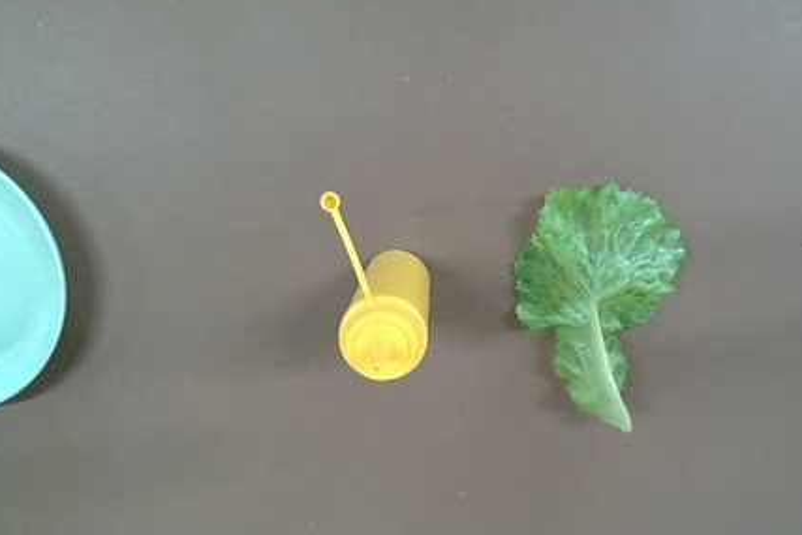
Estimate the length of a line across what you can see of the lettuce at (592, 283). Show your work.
Actual size ≈ 14.2 cm
Endpoints: (562, 382), (622, 189)
Apparent size = √((622 - 562)² + (382 - 189)²) = 202 px
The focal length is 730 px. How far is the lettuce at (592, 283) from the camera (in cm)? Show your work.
Distance from the camera = focal length × actual size / apparent size = 730 × 14.2 / 202 = 51.3 cm
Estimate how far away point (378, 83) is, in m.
0.49
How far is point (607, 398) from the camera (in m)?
0.50
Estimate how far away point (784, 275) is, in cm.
52.4
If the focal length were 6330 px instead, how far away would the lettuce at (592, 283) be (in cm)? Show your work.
Distance from the camera = focal length × actual size / apparent size = 6330 × 14.2 / 202 = 445.0 cm
